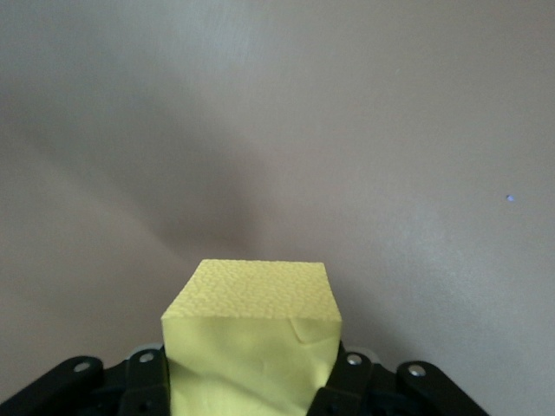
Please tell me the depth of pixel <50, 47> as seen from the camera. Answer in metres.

0.246 m

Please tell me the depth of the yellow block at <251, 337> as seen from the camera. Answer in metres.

0.106 m

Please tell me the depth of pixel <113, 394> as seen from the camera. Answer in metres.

0.104 m

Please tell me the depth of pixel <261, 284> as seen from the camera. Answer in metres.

0.129 m

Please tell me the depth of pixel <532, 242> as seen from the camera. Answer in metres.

0.263 m

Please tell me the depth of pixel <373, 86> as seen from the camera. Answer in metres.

0.244 m

